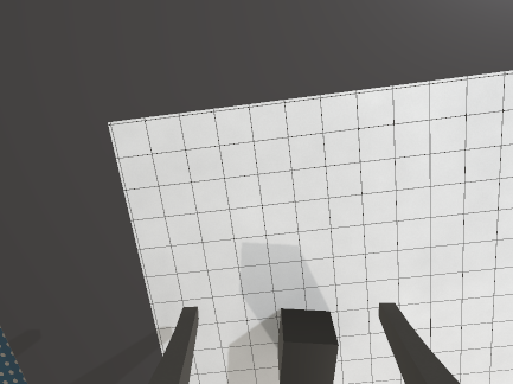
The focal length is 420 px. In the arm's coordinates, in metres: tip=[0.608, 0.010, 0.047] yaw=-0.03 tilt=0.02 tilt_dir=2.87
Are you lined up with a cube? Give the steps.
Cube: at (307, 349)
Spot straight below the gripper: (278, 213)
Offset right in the image ≈ 0.015 m
Offset up in the image ≈ -0.073 m
Image right, in the arm's axes = (cos(yaw), sin(yaw)) = (cos(-0.03), sin(-0.03)) = (1.000, -0.030)
Image up, in the arm's axes = (-sin(yaw), cos(yaw)) = (0.030, 1.000)
Move = offset right × image right + offset up × image up = 0.015 × (1.000, -0.030) + (-0.073) × (0.030, 1.000) = (0.013, -0.073) m
Goal = tip + move = (0.608, 0.010) + (0.013, -0.073) = (0.621, -0.063) m
Distance to move = √(0.013² + (-0.073)²) = 0.074 m
Lined up (within 0.02 m)? 0.074 ≥ 0.02, so no
